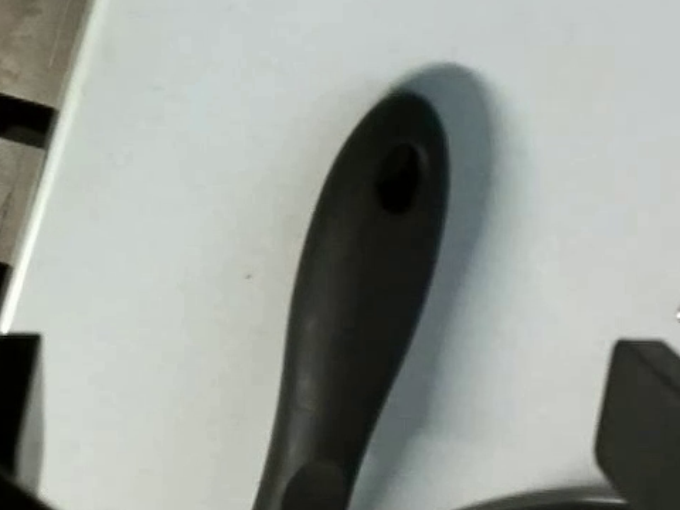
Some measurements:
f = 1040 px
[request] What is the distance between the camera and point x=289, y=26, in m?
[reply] The depth is 0.217 m.
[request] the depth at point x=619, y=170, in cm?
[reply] It's 25.1 cm away.
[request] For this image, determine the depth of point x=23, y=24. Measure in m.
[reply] Approximately 1.055 m.
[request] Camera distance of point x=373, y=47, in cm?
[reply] About 22.4 cm from the camera.
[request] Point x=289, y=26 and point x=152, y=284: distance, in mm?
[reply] Roughly 69 mm in a straight line.
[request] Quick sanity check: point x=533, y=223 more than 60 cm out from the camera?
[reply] No
